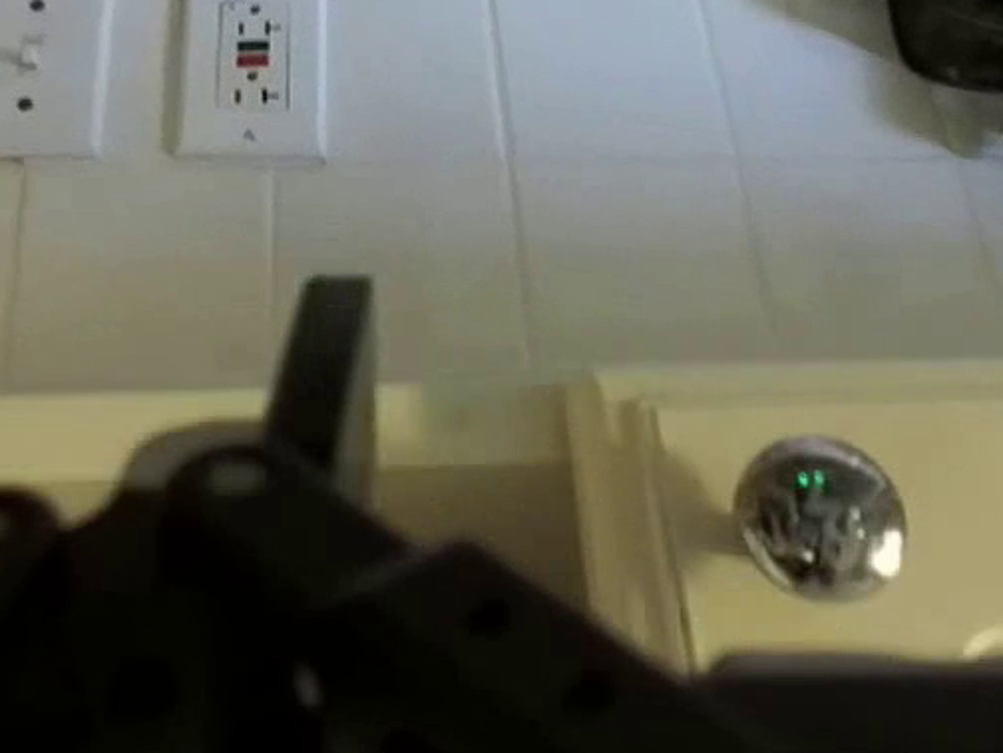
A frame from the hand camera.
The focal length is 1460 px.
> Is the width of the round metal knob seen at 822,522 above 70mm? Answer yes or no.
no
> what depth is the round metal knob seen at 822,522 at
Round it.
25cm
